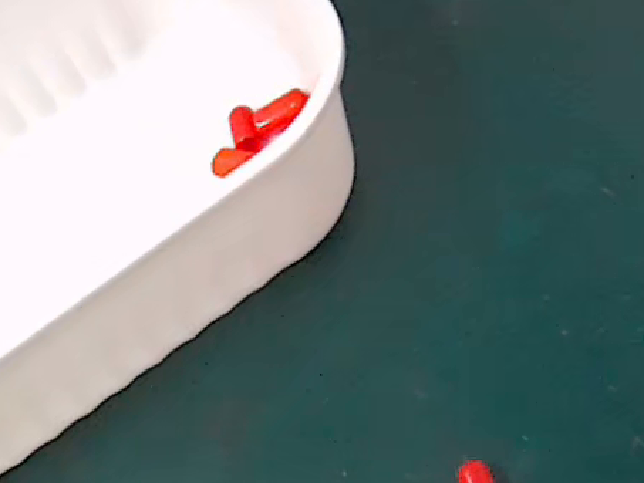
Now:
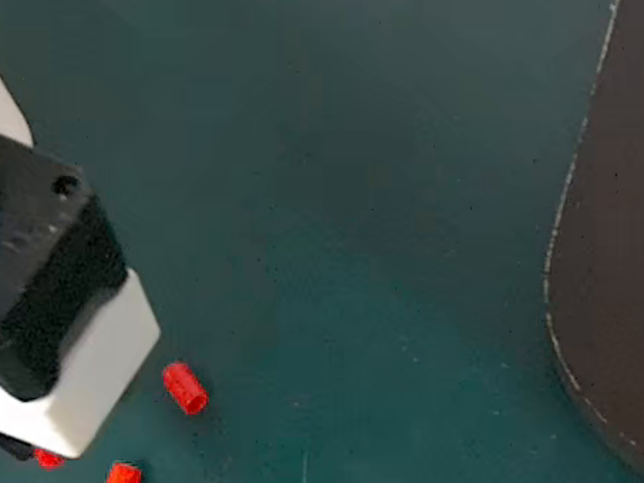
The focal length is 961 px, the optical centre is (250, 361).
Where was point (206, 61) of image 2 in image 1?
[568, 124]
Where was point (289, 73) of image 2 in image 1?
out of view
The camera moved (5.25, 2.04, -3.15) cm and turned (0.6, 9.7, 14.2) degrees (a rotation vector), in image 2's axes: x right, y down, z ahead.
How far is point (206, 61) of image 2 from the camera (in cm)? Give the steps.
Same point in image 1: (568, 124)
Lens distortion: small, but non-square pixels can throw off triangulation
Estimated depth ≈ 41.1 cm
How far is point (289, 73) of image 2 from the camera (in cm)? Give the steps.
Same point in image 1: out of view, so can't triangulate
Estimated depth ≈ 39.5 cm
